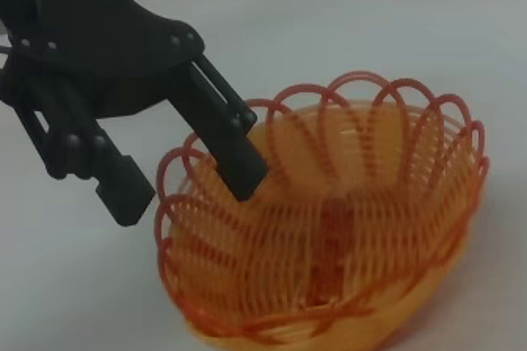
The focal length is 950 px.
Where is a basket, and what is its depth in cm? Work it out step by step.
Position in the image: (305, 275)
Edges: (159, 262), (481, 186)
Span in the image = √((481 − 159)² + (262 − 186)²) = 331 px
Actual span ≈ 14.0 cm
Depth = focal length × actual span ÷ span in the image = 950 × 14.0 ÷ 331 = 40.2 cm
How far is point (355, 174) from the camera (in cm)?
43.5
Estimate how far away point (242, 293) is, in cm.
38.5
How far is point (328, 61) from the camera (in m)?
0.609
